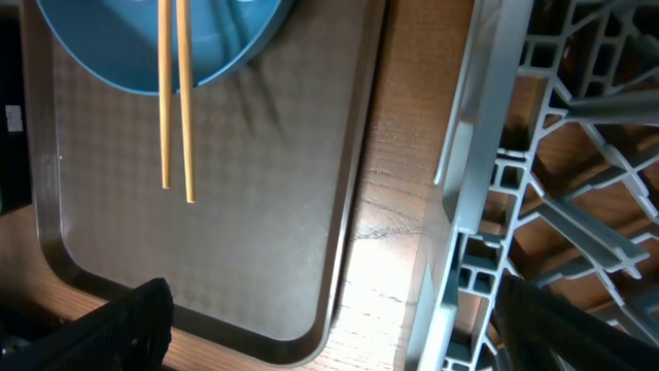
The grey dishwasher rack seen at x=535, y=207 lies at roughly 189 millimetres from the camera.
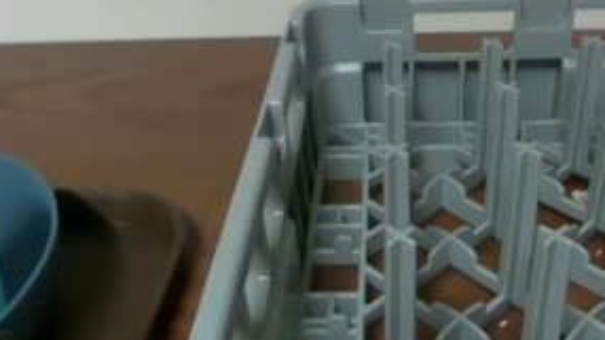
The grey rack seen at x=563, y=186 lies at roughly 406 millimetres from the camera.
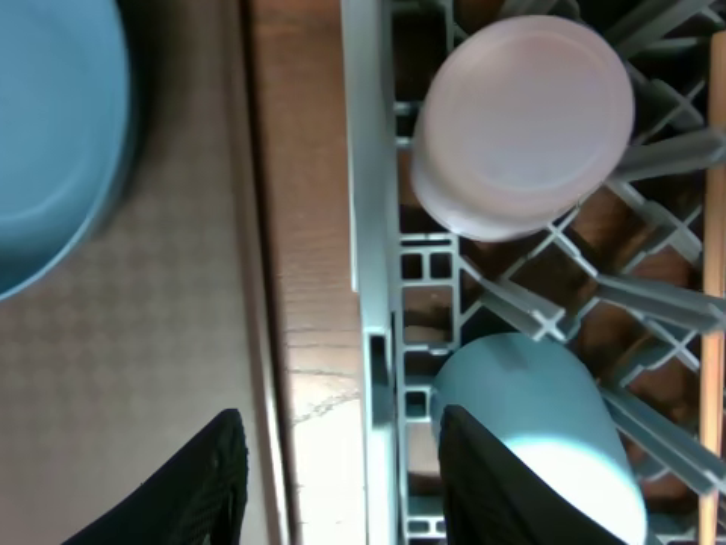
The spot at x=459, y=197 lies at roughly 147 millimetres from the camera.
